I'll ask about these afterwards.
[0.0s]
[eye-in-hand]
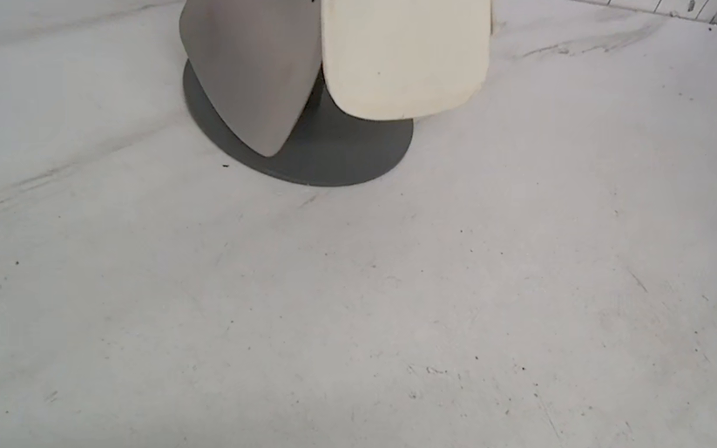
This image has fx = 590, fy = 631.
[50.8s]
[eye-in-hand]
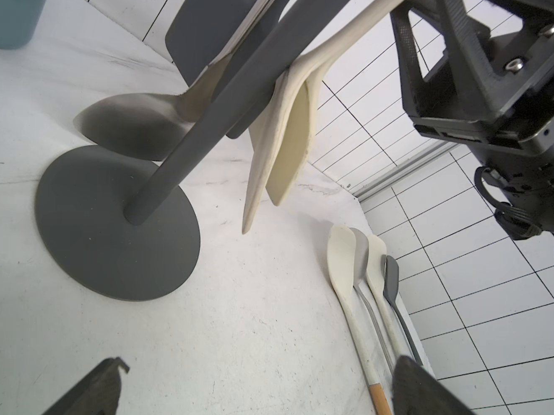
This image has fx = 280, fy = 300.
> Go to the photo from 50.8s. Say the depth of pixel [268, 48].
14 centimetres
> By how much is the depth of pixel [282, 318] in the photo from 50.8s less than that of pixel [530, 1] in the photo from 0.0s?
23 centimetres
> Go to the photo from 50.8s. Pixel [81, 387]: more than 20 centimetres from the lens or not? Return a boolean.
false
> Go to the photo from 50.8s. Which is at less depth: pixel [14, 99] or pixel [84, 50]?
pixel [14, 99]
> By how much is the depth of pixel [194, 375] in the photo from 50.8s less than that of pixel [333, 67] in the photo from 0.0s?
4 centimetres
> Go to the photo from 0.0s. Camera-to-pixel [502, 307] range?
31 centimetres
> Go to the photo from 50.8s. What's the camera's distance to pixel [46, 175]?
19 centimetres
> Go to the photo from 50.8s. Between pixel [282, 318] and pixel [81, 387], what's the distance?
28 centimetres
